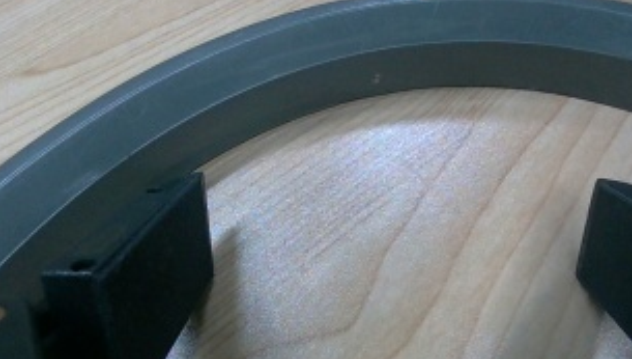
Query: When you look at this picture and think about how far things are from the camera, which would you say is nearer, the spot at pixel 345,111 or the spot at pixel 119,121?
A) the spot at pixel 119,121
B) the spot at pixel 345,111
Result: A) the spot at pixel 119,121
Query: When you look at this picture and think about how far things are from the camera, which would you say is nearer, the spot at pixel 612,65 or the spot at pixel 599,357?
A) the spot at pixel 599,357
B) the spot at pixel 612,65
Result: A) the spot at pixel 599,357
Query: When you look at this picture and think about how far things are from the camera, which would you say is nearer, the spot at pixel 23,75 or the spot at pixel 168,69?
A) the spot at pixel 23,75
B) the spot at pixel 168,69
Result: B) the spot at pixel 168,69
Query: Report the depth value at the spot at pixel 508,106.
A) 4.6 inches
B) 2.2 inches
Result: A) 4.6 inches
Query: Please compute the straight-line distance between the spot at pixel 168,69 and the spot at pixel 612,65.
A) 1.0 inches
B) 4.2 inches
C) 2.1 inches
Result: B) 4.2 inches
